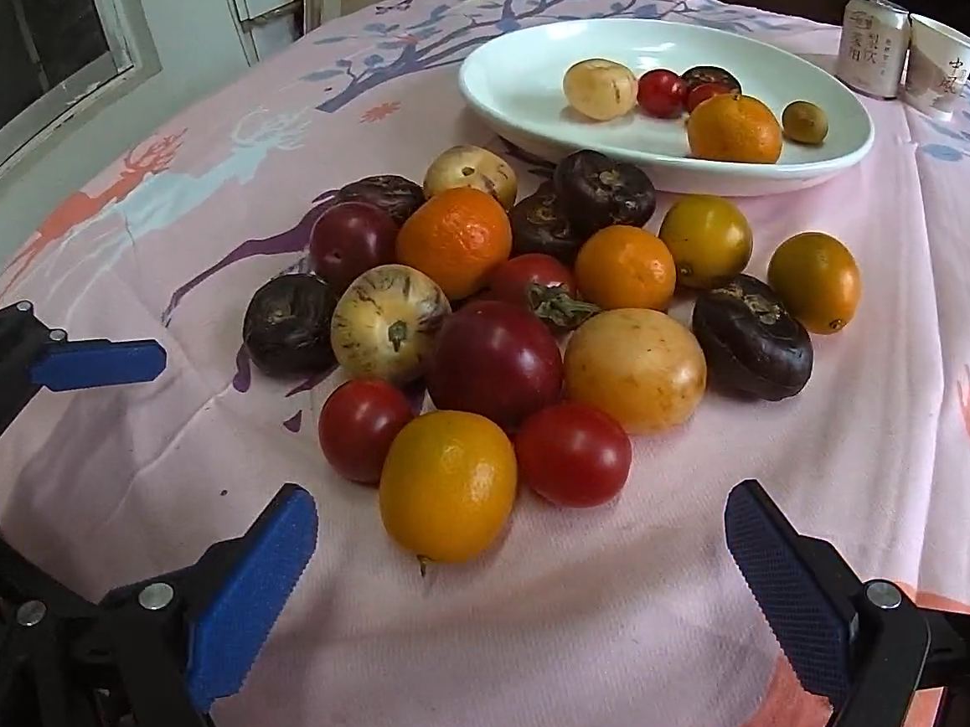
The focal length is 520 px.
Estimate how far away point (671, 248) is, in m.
0.181
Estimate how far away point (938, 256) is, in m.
0.197
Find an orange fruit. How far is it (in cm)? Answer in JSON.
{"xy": [450, 485], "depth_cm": 11.8}
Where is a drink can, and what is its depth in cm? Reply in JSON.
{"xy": [871, 45], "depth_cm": 31.0}
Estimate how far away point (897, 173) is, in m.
0.251
